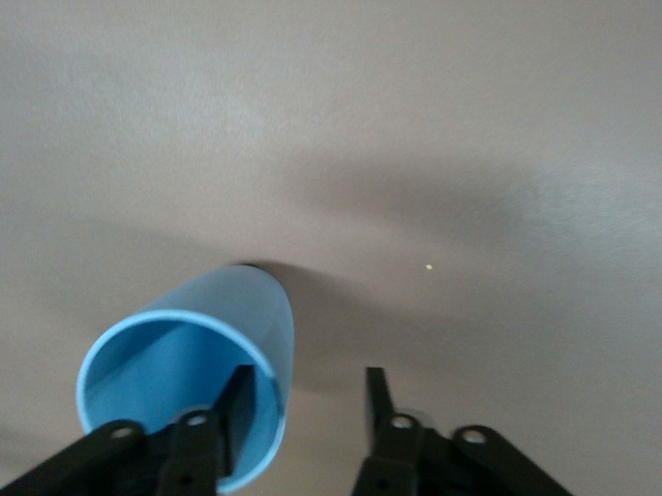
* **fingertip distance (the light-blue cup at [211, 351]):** 8.3 cm.
